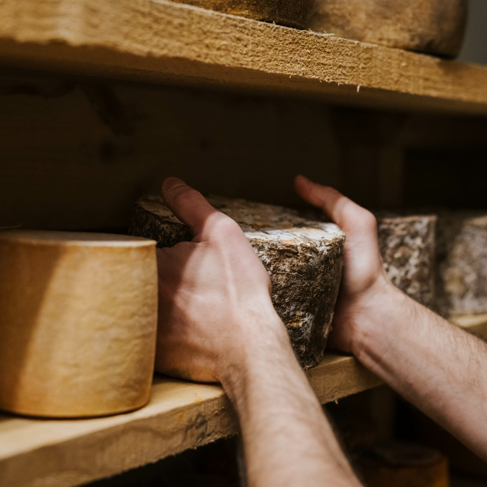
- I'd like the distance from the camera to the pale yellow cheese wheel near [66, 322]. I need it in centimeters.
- The range from the camera to the pale yellow cheese wheel near [66, 322] is 75.1 cm.
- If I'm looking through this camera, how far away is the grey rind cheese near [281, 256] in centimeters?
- The grey rind cheese near [281, 256] is at a depth of 88.1 cm.
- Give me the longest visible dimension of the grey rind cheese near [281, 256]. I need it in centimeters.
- The length of the grey rind cheese near [281, 256] is about 19.8 cm.
